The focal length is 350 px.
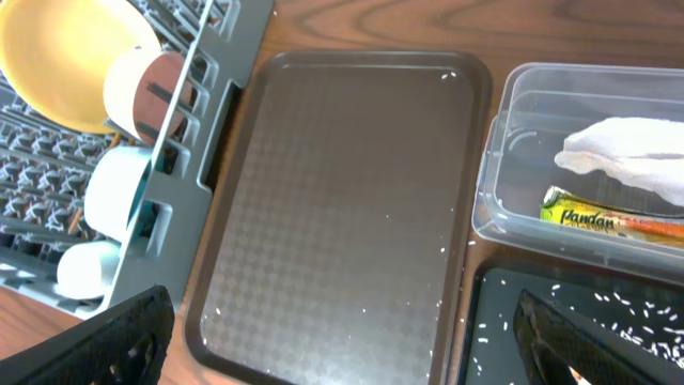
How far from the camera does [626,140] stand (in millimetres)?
298

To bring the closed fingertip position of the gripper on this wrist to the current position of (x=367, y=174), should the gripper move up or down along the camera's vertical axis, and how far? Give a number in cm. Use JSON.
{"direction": "up", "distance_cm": 5.3}

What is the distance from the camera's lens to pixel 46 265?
19.46 inches

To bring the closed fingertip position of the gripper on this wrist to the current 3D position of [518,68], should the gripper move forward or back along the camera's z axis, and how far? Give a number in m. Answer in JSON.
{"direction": "forward", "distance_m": 0.181}

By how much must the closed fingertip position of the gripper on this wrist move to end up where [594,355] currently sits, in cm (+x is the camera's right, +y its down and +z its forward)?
(4.7, -0.5, -3.2)

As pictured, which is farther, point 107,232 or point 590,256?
point 107,232

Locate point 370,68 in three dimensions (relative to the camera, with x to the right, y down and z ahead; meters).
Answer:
(0.040, -0.154, 0.437)

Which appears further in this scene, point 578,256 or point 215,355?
point 215,355

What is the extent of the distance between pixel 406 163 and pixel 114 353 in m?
0.345

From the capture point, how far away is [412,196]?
1.247 ft

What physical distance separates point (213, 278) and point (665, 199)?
0.470 meters

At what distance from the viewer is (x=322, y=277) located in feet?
1.270

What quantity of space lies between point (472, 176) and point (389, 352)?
199 mm

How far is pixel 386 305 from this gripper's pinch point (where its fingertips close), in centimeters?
28.1

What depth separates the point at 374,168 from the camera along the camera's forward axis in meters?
0.402

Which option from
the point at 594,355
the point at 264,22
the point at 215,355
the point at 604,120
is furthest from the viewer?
the point at 264,22

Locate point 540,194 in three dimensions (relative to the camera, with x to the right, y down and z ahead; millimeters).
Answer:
(197, 3, 338)

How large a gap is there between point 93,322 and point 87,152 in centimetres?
57.3

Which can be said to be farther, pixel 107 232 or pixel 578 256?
pixel 107 232

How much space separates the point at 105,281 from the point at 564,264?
0.459 m

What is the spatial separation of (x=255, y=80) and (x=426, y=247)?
0.320 metres

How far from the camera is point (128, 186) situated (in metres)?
0.357

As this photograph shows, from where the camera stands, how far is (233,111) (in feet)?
1.584

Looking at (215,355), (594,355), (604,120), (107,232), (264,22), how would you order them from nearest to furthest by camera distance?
1. (594,355)
2. (604,120)
3. (107,232)
4. (215,355)
5. (264,22)

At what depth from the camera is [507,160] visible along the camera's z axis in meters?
0.354

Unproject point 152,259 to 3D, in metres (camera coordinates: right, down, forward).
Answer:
(-0.210, 0.077, 0.388)

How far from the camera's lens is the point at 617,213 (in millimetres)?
307
